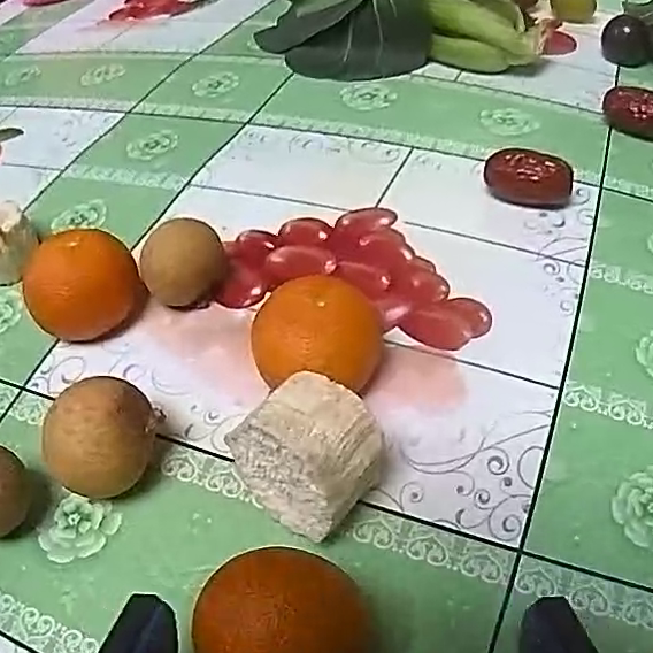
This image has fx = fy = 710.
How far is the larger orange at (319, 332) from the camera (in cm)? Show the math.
True size ≈ 3.0 cm
Edges: (251, 328), (381, 337)
Apparent size = √((381 - 251)² + (337 - 328)²) = 130 px
Depth = focal length · true size / apparent size = 710 · 3.0 / 130 = 16.4 cm
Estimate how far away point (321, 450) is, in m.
0.133
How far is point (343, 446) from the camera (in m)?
0.135
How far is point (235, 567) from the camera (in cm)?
11.9
